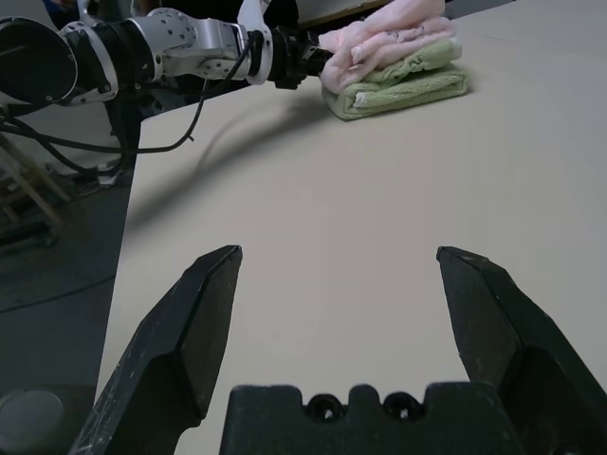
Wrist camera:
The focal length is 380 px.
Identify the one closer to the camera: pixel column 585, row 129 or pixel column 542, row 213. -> Pixel column 542, row 213.
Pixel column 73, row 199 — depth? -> 230.3 centimeters.
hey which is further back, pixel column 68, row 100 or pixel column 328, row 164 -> Pixel column 328, row 164.
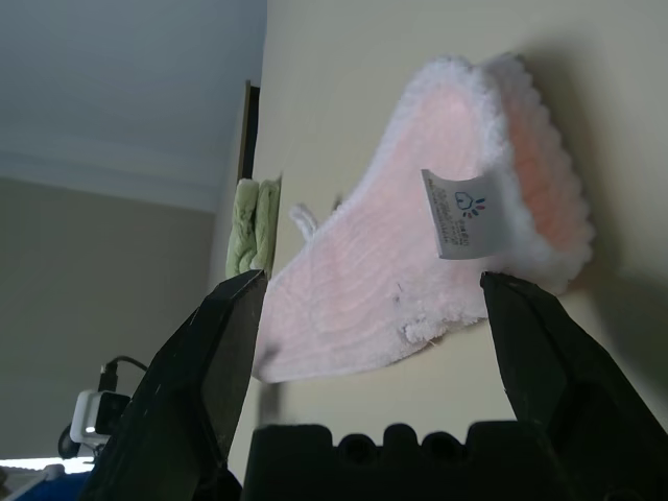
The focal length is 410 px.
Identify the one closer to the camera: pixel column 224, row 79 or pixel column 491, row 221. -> Pixel column 491, row 221.
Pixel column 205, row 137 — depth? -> 214.2 centimeters.
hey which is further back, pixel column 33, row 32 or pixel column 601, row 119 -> Pixel column 33, row 32.
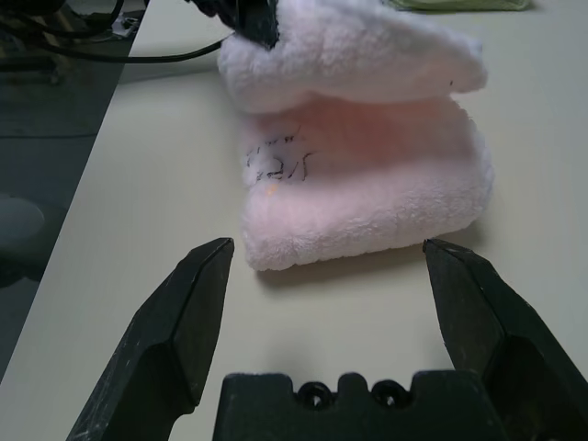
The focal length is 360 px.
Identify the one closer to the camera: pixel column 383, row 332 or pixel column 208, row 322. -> Pixel column 208, row 322.
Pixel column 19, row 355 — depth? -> 15.8 centimeters.
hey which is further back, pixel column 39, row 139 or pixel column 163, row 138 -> Pixel column 39, row 139.
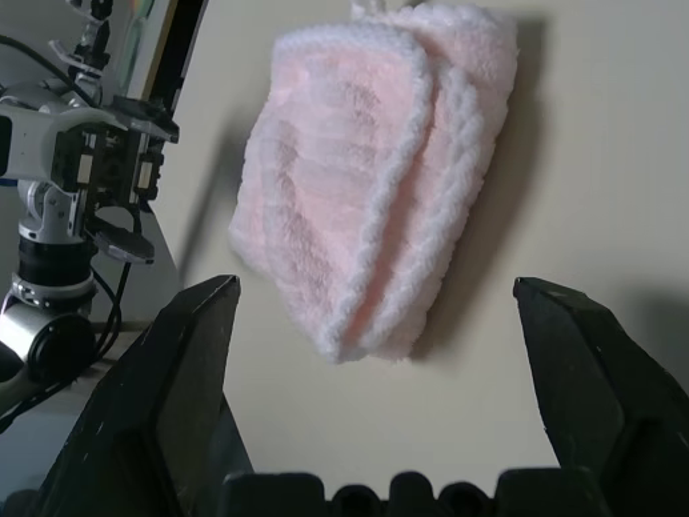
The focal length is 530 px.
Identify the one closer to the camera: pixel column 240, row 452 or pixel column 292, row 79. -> Pixel column 292, row 79.
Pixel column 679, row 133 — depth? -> 13.1 centimeters.
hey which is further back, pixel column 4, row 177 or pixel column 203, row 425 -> Pixel column 4, row 177.
